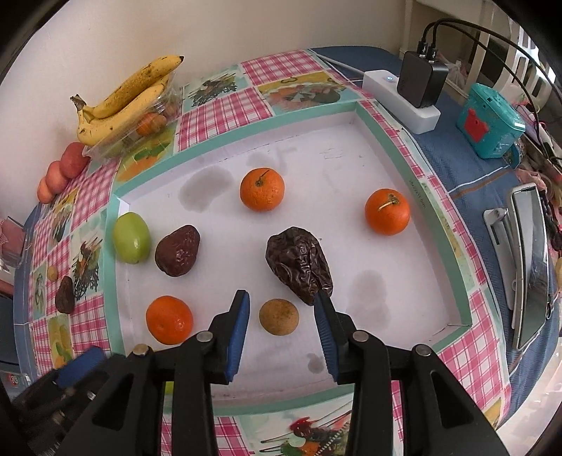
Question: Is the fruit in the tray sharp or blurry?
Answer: Sharp and clear

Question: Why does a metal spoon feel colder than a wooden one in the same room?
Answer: Metal conducts heat away from your hand faster than wood does.

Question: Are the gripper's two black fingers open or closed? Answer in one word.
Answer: Open

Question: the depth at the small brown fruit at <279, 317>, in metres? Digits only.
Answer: 0.134

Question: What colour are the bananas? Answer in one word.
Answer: Yellow

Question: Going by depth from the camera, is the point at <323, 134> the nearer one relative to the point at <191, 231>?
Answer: no

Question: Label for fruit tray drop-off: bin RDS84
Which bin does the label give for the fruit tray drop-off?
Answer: Bin RDS84

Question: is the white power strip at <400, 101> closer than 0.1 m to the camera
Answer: no

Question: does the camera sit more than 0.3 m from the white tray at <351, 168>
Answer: no

